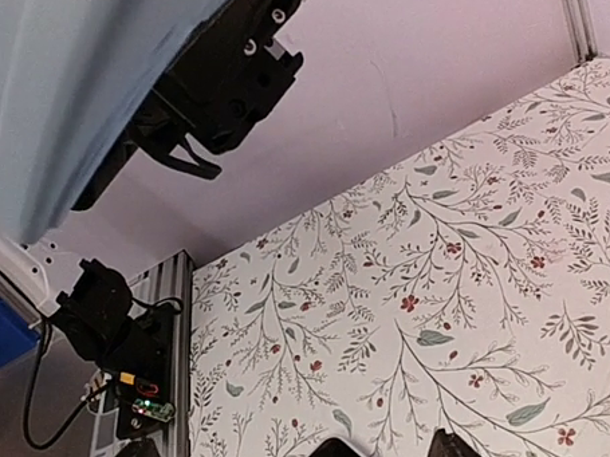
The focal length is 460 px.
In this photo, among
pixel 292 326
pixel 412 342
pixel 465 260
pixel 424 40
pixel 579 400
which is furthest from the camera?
pixel 424 40

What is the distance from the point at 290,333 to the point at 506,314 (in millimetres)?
215

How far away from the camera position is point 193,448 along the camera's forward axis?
1.303ft

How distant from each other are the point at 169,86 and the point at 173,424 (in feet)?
1.259

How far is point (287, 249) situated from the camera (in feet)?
1.871

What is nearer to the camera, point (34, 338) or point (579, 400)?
point (579, 400)

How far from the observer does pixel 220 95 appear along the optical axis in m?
0.162

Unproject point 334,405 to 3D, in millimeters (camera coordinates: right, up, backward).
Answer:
(26, -151, -371)

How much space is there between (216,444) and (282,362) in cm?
10.3

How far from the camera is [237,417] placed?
1.325 feet

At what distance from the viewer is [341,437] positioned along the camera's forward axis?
0.330 meters

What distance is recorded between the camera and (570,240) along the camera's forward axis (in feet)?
1.227

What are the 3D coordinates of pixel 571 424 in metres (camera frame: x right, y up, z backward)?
(0.186, -0.134, -0.260)

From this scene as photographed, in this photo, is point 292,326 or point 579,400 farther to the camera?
point 292,326

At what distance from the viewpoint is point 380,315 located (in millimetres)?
423

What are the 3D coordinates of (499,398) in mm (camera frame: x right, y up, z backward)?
(145, -126, -304)

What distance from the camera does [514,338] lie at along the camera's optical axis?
33.5cm

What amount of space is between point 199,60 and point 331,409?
1.023ft

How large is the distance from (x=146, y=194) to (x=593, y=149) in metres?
0.591

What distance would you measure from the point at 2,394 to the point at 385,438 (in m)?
0.671

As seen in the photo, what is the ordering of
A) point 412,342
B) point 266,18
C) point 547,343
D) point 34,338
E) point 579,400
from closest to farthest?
1. point 266,18
2. point 579,400
3. point 547,343
4. point 412,342
5. point 34,338

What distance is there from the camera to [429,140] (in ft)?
2.202

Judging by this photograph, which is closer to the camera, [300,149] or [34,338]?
[300,149]
